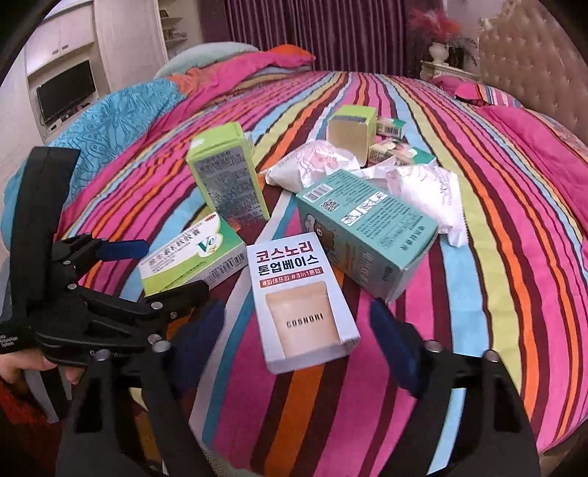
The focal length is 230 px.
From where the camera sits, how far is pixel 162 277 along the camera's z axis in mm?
141

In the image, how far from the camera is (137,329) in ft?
0.272

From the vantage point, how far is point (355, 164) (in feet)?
0.639

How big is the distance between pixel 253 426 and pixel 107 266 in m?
0.231

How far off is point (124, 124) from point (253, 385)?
627 mm

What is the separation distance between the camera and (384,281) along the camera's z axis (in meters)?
0.120

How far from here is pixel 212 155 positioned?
0.150 meters

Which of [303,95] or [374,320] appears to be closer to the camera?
[374,320]

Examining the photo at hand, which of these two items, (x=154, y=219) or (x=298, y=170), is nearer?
(x=298, y=170)

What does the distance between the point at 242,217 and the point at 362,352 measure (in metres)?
0.148

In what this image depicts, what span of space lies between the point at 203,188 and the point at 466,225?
0.240 metres

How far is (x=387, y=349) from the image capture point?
8.4 centimetres

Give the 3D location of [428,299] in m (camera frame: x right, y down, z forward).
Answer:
(0.090, 0.040, 0.134)

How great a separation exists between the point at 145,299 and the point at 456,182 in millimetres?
270

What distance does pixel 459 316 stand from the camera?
12.0cm

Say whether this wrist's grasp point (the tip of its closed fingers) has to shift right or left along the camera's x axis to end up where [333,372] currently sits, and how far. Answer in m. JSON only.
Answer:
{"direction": "right", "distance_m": 0.019}

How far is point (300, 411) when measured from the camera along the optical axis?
100mm

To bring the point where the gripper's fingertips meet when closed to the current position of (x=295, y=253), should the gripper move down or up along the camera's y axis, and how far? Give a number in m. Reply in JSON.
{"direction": "up", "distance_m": 0.029}

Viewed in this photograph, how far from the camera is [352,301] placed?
0.467 ft

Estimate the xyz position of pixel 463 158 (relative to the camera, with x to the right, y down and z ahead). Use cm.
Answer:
(25.5, -12.8, 26.1)

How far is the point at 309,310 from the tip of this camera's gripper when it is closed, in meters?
0.020

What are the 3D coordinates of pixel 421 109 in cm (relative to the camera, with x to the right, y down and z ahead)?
(31.3, -33.6, 43.6)

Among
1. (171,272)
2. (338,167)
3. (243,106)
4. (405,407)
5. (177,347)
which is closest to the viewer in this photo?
(177,347)

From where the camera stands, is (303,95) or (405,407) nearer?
(405,407)

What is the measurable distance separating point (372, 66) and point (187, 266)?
284.6 cm

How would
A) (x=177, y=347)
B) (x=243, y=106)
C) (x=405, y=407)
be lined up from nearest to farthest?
(x=177, y=347) < (x=405, y=407) < (x=243, y=106)

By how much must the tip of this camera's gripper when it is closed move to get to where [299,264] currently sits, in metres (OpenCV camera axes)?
(0.000, -0.023, 0.001)
